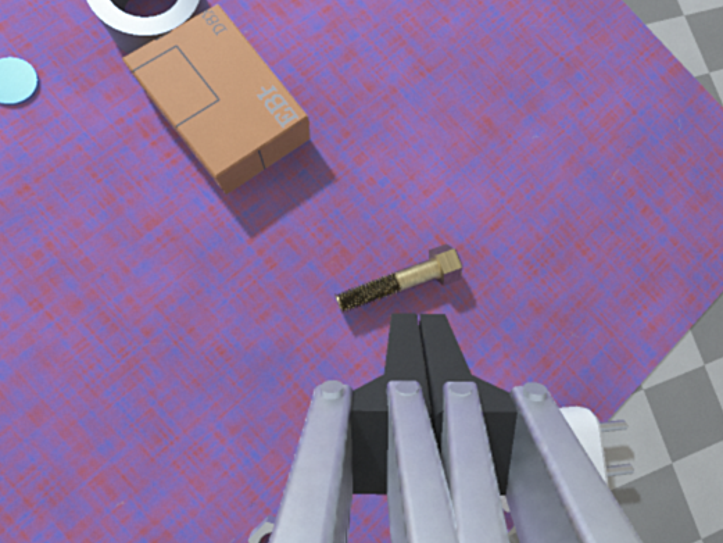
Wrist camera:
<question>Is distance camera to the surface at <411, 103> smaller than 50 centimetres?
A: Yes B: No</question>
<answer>A</answer>
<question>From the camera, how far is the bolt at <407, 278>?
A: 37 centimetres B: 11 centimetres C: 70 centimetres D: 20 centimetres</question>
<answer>D</answer>
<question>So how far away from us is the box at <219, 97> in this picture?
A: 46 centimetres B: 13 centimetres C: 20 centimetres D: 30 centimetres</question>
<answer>C</answer>
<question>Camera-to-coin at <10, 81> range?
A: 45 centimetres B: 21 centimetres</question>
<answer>B</answer>
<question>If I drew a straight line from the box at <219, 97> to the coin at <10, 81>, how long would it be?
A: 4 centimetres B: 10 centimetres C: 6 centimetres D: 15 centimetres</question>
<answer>B</answer>
